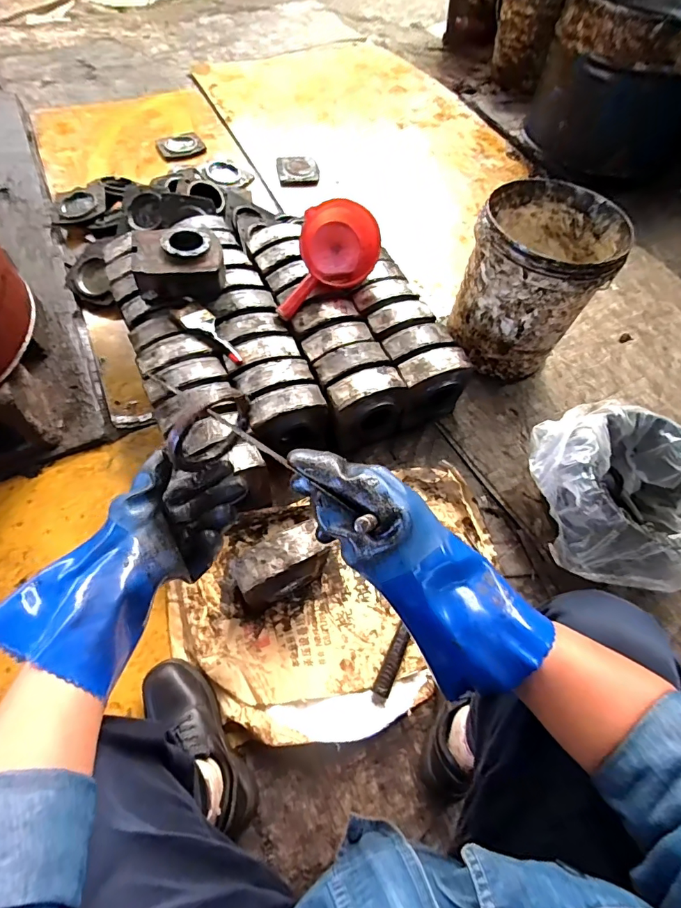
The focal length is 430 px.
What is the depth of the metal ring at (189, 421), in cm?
40.2
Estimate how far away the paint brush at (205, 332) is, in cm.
92.1
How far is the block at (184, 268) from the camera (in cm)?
95.9
